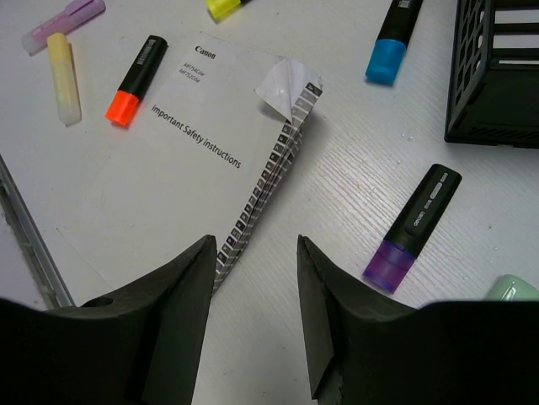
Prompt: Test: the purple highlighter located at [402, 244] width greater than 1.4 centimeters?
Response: yep

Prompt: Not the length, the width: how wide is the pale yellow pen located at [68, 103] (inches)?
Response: 1.0

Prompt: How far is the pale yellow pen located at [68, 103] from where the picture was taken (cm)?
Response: 37.0

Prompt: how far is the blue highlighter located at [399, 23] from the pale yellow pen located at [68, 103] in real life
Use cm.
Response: 35.4

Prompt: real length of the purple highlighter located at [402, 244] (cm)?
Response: 10.4

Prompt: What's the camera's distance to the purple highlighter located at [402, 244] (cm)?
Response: 24.4

